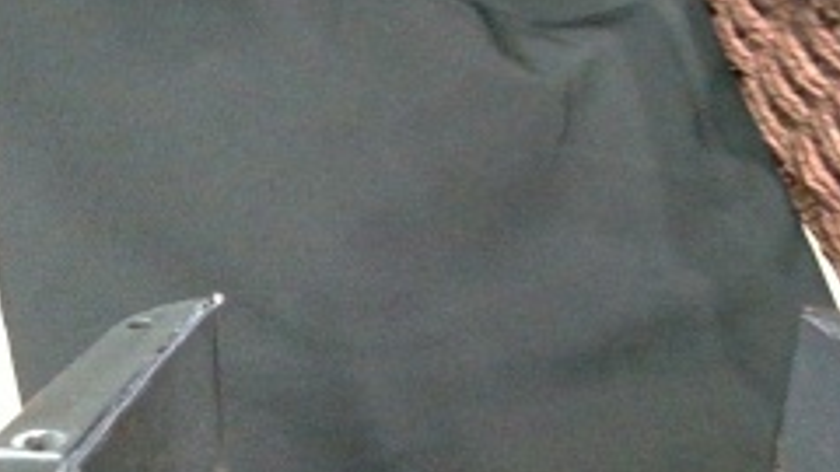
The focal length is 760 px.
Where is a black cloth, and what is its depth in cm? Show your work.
Pixel: (348, 99)
Endpoints: (9, 319), (785, 204)
Span in the image = √((785 - 9)² + (319 - 204)²) = 784 px
True span ≈ 19.9 cm
Depth = focal length · true span / span in the image = 760 · 19.9 / 784 = 19.3 cm
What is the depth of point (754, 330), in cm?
18.6
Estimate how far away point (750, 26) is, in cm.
22.3
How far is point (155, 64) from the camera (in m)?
0.207
